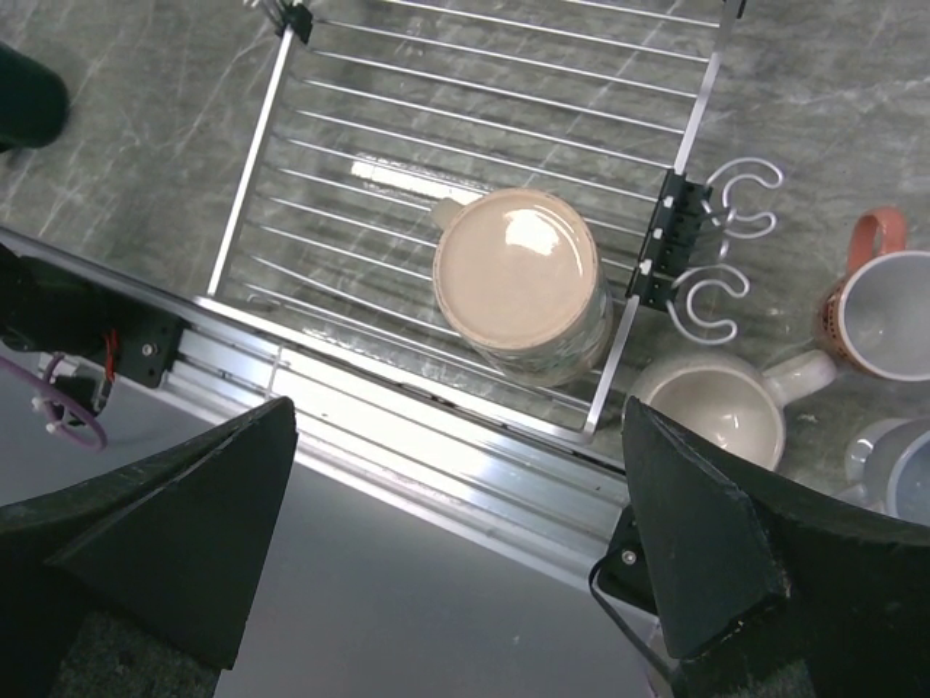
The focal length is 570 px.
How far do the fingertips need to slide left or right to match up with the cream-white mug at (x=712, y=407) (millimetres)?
right 148 millimetres

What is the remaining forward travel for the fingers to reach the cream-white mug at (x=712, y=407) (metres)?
0.112 metres

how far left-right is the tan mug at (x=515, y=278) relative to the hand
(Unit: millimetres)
right 21 millimetres

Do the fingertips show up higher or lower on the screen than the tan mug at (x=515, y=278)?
lower

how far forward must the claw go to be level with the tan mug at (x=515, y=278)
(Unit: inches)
4.1 inches

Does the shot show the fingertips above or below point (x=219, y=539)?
above

